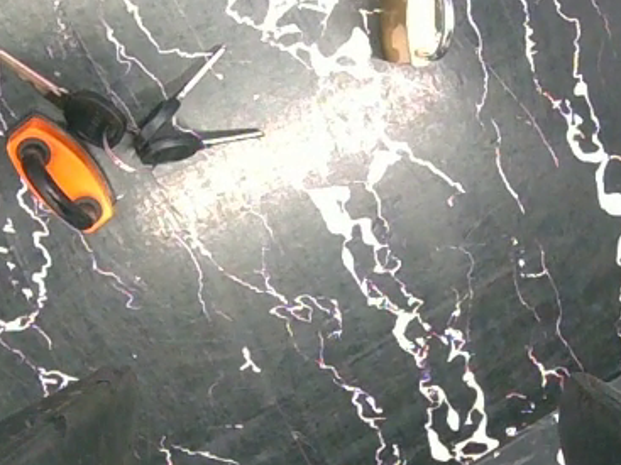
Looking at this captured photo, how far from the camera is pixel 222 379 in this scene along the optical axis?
0.354 m

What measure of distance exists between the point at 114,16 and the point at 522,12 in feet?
0.603

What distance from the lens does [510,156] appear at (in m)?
0.367

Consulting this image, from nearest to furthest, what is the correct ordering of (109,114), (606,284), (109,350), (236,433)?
(109,114), (109,350), (236,433), (606,284)

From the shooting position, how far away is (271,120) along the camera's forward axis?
1.073 ft

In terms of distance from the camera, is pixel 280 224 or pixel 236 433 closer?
pixel 280 224

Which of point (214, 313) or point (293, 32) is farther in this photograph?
point (214, 313)

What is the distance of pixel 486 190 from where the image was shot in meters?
0.369

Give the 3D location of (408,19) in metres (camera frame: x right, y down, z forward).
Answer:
(0.040, -0.086, 0.303)

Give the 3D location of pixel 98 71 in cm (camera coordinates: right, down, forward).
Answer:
(-8.3, -6.3, 30.1)

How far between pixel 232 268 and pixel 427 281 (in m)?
0.102

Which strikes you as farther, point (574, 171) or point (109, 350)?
point (574, 171)

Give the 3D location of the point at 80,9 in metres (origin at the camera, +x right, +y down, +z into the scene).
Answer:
(-0.087, -0.085, 0.294)

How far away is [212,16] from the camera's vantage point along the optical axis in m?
0.308

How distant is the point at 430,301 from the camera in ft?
1.238

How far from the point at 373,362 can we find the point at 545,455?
0.145 m

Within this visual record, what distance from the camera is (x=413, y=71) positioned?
1.117ft

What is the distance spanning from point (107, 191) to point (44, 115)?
0.150ft

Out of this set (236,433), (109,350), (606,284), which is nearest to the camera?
(109,350)

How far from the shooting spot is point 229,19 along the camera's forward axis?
0.311 m

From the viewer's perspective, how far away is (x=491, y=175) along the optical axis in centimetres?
36.7

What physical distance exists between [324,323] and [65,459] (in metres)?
0.253

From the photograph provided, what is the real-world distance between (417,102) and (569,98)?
85 mm
